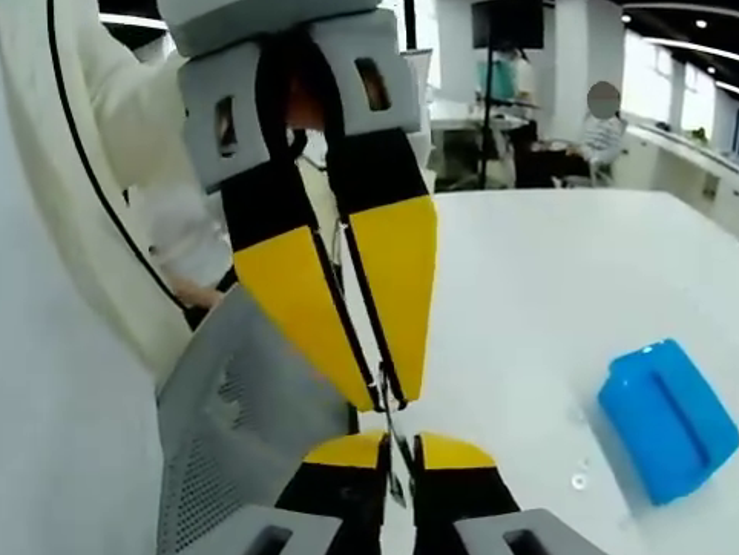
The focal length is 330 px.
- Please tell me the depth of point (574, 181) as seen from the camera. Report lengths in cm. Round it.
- Around 189 centimetres
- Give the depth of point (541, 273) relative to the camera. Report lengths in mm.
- Around 461 millimetres
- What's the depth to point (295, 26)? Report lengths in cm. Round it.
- Around 9 centimetres
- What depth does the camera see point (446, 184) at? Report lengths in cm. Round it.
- Around 252 centimetres
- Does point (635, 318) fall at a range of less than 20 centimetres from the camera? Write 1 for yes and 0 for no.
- 0
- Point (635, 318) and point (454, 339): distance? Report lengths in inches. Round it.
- Around 11 inches
